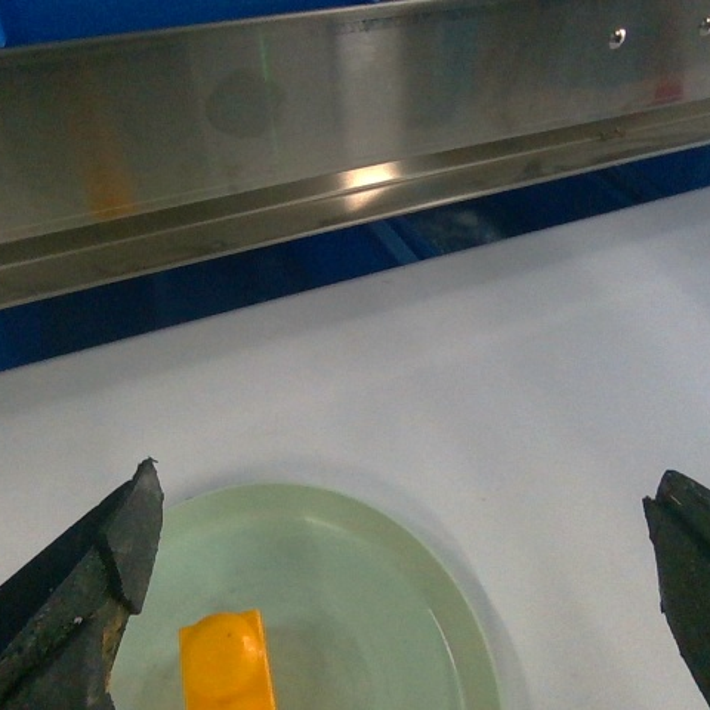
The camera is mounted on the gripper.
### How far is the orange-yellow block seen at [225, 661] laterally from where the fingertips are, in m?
About 0.048 metres to the left.

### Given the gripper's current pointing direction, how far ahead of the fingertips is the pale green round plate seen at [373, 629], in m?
0.087 metres along the approach axis.

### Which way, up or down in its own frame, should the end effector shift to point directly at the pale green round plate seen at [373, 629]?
Move the gripper down.

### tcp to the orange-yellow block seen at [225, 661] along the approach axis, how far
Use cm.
Around 4.2 centimetres forward.

